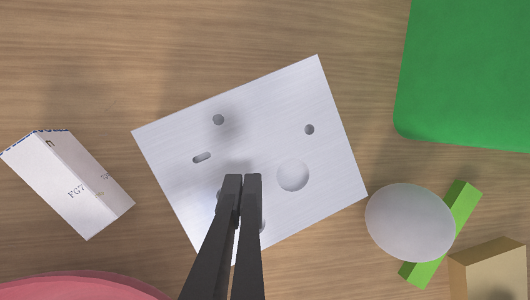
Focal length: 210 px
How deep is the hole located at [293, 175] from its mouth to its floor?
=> 0.4 centimetres
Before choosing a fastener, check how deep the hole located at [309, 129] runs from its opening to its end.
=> 0.7 centimetres
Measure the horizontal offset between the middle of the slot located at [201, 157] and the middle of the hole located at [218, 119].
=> 2.4 centimetres
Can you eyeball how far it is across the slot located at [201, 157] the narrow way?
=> 0.4 centimetres
